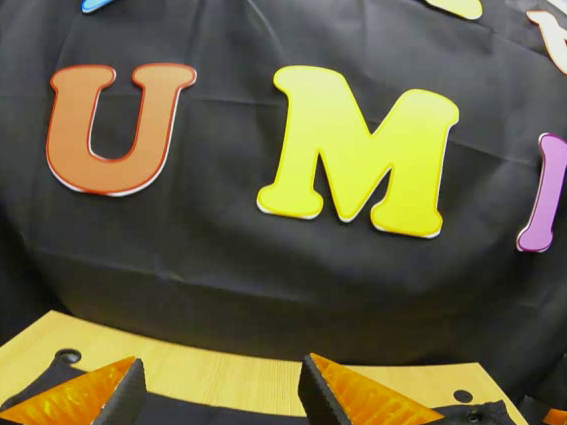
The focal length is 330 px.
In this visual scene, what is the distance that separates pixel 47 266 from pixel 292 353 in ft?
1.847

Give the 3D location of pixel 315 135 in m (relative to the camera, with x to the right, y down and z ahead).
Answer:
(0.054, -0.140, 0.498)

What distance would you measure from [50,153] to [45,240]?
20.5cm

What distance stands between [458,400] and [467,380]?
3.91 inches

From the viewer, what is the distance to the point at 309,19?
1.552 feet

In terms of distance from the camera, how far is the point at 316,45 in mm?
480

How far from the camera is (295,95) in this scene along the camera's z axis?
491mm

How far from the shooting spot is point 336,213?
20.36 inches

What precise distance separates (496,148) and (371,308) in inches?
16.83

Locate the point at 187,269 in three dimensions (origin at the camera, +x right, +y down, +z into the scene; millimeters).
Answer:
(-169, 114, 538)

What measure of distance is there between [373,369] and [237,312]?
0.338m

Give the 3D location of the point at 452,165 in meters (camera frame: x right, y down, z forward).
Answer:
(0.308, -0.100, 0.517)

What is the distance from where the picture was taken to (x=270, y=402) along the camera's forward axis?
468 mm

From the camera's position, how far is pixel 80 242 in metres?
0.524

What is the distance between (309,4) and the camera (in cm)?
46.8

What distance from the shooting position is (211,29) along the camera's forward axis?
48.1 centimetres

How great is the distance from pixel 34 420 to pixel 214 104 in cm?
53.0

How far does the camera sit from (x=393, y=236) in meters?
0.525
